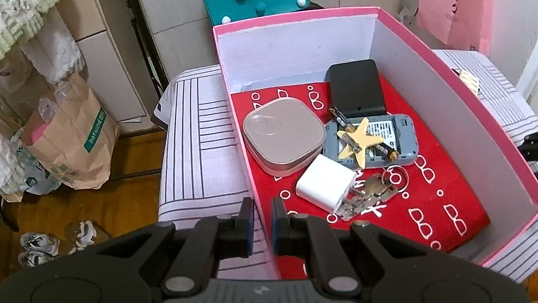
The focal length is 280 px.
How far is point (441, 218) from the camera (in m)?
0.206
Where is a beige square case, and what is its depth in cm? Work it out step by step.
Location: (282, 136)
Edges: (252, 157), (314, 113)
Size in pixels = √((314 - 252)² + (157 - 113)²) = 76 px
Real size ≈ 7.8 cm
Distance = focal length × real size / size in pixels = 280 × 7.8 / 76 = 28.7 cm
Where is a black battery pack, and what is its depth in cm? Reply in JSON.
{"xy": [355, 89], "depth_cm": 30.5}
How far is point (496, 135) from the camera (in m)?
0.168
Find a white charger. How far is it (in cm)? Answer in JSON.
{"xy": [325, 188], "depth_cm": 23.4}
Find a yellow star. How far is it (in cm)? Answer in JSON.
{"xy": [359, 140], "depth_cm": 25.7}
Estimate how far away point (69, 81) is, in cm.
78.0
